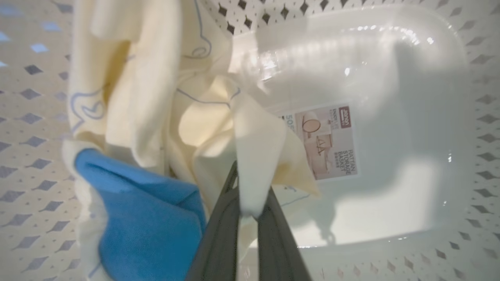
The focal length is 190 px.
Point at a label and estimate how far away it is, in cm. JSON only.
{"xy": [327, 143], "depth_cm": 14.8}
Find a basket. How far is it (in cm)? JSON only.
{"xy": [409, 187], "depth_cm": 14.9}
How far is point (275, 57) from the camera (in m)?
0.14
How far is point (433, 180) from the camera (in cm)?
14.7
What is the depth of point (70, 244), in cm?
15.0
